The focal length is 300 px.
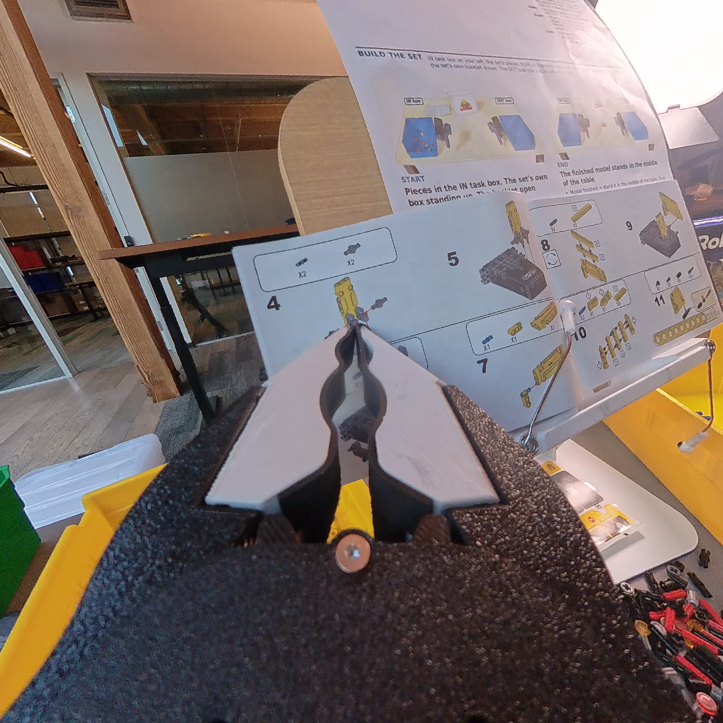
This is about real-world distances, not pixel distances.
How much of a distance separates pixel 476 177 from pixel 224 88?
3.909 metres

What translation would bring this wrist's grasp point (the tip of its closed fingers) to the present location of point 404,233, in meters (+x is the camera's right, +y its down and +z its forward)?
(0.023, -0.052, 0.005)

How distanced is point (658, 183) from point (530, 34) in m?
0.153

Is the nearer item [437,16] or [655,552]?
[437,16]

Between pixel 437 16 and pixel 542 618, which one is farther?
pixel 437 16

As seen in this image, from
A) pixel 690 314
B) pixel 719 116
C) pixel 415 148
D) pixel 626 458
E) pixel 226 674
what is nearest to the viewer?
pixel 226 674

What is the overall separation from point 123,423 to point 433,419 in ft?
8.374

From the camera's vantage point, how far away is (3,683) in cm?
15.2

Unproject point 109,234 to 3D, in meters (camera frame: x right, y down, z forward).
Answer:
(-1.546, -0.776, 1.857)

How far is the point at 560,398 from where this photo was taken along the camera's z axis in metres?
0.168

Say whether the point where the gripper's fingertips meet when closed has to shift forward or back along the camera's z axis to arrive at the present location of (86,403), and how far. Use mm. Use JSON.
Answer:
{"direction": "forward", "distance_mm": 2250}

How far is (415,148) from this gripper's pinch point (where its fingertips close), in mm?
117

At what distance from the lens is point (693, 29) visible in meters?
0.405

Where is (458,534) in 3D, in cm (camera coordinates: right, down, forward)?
(1.9, 3.4, 5.9)

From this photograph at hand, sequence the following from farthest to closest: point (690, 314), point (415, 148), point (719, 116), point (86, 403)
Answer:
point (86, 403) → point (719, 116) → point (690, 314) → point (415, 148)

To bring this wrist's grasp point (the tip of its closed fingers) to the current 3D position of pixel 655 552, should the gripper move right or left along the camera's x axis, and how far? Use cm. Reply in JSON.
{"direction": "right", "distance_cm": 24.3}

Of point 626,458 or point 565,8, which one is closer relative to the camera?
point 565,8

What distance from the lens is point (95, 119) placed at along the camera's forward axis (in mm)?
2566

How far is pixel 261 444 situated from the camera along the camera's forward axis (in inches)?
3.03

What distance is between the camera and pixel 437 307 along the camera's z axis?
15.9cm

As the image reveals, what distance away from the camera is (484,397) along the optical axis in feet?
0.526

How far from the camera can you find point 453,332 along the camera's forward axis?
15.9cm

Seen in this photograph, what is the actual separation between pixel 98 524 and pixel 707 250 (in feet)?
2.399

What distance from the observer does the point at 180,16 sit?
2.524m

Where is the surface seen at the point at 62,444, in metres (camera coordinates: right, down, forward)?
(-1.847, 0.510, 1.872)

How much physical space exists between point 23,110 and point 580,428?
8.725 ft

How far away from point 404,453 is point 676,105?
740 millimetres
